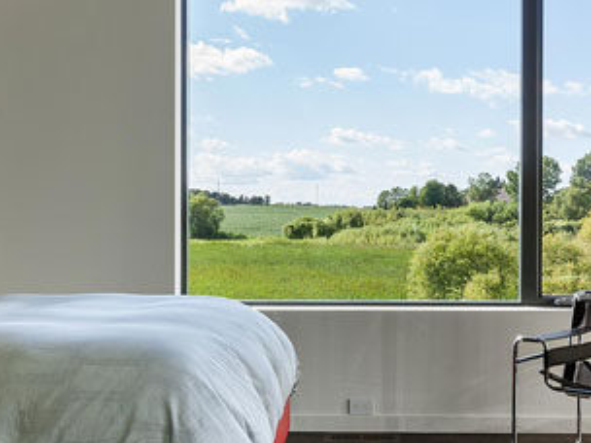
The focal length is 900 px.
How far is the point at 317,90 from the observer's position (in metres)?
4.66

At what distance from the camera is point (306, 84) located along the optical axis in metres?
4.67

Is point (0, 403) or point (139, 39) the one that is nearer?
point (0, 403)

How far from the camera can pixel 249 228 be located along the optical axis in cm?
469

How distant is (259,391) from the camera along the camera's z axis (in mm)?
2641

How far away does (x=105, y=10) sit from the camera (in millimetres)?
4517

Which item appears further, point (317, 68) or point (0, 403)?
point (317, 68)

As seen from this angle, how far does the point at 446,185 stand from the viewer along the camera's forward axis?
4.58 metres

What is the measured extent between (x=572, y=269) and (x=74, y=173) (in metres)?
2.55

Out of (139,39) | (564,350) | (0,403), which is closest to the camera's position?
(0,403)

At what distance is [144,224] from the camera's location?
4.52 metres

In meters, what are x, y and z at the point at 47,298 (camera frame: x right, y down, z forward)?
(-0.94, 0.29, 3.50)

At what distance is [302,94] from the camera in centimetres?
467

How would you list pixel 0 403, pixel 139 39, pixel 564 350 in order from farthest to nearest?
pixel 139 39 → pixel 564 350 → pixel 0 403

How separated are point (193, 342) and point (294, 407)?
213 centimetres

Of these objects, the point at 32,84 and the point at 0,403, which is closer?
the point at 0,403

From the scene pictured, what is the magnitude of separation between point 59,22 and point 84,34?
0.14 meters

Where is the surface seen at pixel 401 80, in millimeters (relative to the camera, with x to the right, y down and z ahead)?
(551, -730, 4591)

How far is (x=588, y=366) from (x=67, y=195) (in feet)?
8.58

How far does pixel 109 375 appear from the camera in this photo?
2.22 meters

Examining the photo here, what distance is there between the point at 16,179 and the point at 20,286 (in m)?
0.53

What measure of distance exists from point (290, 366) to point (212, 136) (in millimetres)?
1669

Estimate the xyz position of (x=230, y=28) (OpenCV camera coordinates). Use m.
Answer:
(-0.33, -1.01, 4.66)
